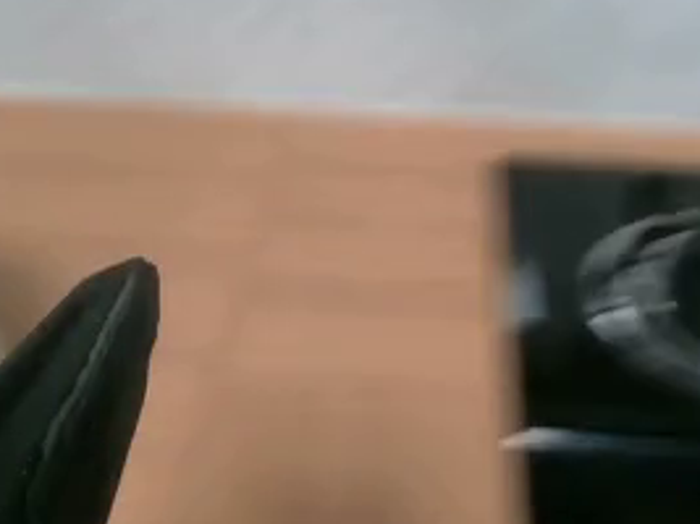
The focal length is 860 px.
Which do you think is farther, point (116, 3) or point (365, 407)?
point (116, 3)

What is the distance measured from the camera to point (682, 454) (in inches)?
19.58

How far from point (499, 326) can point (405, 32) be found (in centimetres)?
30.2

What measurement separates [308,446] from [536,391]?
0.148 m

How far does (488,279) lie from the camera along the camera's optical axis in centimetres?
61.5

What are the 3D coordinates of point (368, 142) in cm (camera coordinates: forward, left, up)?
(75.2, -1.8, 10.4)

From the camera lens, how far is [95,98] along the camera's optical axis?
816mm

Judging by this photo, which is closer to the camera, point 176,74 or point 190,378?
point 190,378

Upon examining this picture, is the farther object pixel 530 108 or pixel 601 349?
pixel 530 108

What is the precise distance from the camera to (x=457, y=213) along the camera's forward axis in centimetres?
67.8

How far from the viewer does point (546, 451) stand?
50.1cm

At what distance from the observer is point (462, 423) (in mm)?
519

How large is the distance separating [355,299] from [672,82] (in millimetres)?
370

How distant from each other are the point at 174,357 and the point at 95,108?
329mm

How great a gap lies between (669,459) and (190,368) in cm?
30.6

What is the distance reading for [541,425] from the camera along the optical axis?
516 millimetres

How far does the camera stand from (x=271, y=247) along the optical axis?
646mm

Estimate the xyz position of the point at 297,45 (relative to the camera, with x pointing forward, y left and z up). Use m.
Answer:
(0.769, 0.044, 0.190)

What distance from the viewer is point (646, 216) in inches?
26.13

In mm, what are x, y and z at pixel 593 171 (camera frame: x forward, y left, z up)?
(707, -206, 76)

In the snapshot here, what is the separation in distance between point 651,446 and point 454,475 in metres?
0.124
